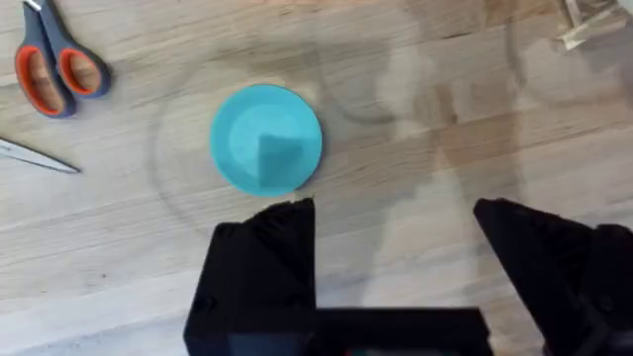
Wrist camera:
Input: What's the distance to pixel (x=84, y=19) from the camera position in inches? Round it. Digits only.
Output: 13
Input: what is distance of the teal plate at (x=267, y=138) to the camera
Answer in inches. Round it. Digits only.
Output: 15
Input: How far does pixel (x=247, y=148) lie from the point of view of this shot in inches? Round it. Digits only.
Output: 15
Input: What's the camera's distance to pixel (x=574, y=219) in inches? Round it. Digits only.
Output: 17
